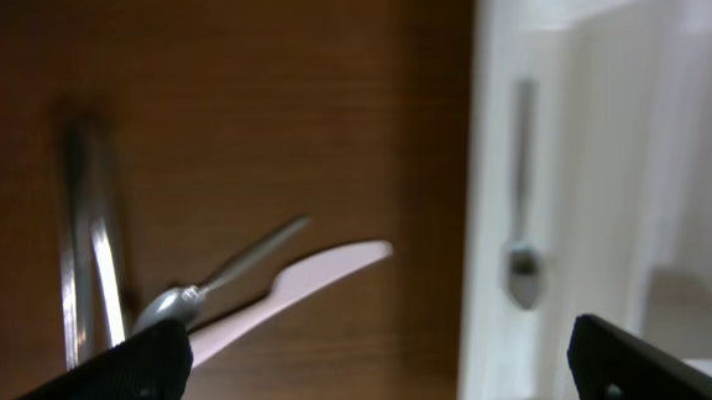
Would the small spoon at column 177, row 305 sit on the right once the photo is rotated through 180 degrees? yes
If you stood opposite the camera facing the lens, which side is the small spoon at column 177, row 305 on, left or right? right
